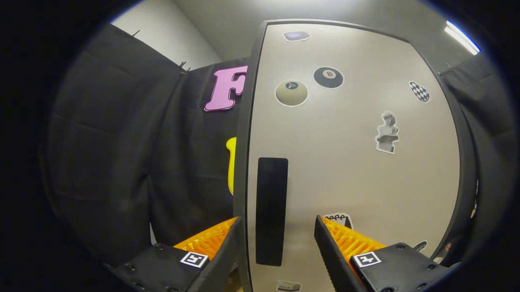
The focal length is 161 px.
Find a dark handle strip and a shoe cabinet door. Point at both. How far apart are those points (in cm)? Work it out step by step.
Dark handle strip: at (272, 211), depth ≈ 16.5 cm
Shoe cabinet door: at (357, 179), depth ≈ 16.6 cm
Gap in the image plane ≈ 10.4 cm
Depth gap = 16.6 - 16.5 = 0.1 cm
Straight-line distance = √(gap in the image plane² + depth gap²) = √(10.4² + 0.1²) = 10.4 cm
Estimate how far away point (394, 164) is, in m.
0.16
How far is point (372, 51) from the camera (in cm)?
19.0
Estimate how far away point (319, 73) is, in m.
0.19
